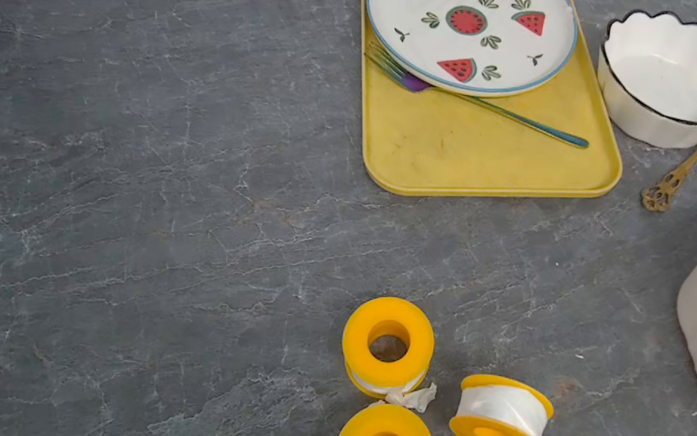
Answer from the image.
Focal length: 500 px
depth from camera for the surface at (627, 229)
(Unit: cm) That's 38.0 centimeters.
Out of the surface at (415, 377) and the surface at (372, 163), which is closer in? the surface at (415, 377)
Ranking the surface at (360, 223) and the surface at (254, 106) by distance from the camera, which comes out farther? The surface at (254, 106) is farther.
